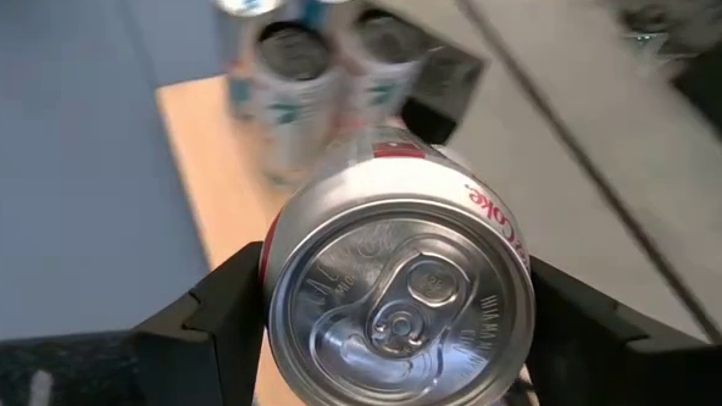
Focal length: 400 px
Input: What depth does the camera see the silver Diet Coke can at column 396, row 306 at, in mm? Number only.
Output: 81
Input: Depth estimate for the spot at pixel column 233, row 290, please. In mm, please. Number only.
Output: 78
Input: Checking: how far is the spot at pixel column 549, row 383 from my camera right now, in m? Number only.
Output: 0.081
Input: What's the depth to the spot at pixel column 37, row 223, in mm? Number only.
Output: 368
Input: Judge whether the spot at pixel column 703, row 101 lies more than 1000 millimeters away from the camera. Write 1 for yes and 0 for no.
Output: 1
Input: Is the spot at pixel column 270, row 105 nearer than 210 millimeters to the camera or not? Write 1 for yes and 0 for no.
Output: 0
